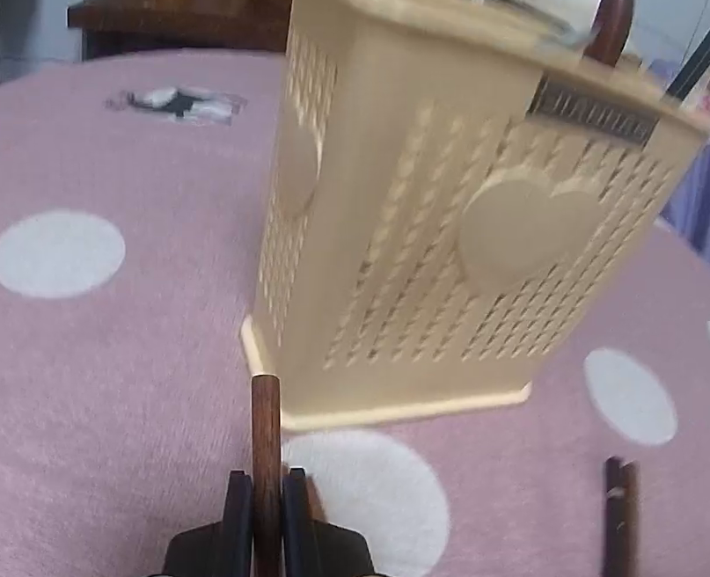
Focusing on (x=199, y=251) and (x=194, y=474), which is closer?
(x=194, y=474)

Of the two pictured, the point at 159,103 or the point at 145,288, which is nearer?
the point at 145,288

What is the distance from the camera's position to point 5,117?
1.079 ft

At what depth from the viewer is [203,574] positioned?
7.6 centimetres

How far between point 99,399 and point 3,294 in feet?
0.26

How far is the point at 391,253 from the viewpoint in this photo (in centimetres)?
15.1

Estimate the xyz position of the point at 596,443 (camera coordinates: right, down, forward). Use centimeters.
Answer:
(12.2, 7.2, 24.1)

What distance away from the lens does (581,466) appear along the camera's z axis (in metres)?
0.23

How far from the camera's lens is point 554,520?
0.658ft

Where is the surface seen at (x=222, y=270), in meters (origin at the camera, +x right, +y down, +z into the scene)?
(-0.064, -0.009, 0.258)

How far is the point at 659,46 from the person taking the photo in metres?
1.04

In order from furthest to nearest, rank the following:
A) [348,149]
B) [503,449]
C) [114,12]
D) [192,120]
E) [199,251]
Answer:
[114,12]
[192,120]
[199,251]
[503,449]
[348,149]

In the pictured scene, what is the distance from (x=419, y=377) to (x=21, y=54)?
87.4 centimetres

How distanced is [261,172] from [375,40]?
0.797ft

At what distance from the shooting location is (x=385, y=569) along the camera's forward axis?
0.17 metres

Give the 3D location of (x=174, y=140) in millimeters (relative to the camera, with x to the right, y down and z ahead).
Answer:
(-120, -104, 347)

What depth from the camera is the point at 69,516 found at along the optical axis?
14.7 centimetres

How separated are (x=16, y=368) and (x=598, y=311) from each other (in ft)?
1.08

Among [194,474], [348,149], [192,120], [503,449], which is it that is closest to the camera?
[348,149]

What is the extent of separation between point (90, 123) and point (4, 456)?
0.27 m

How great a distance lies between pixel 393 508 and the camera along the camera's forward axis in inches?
7.32

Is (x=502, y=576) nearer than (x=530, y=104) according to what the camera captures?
No

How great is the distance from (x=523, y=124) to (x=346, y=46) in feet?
0.16
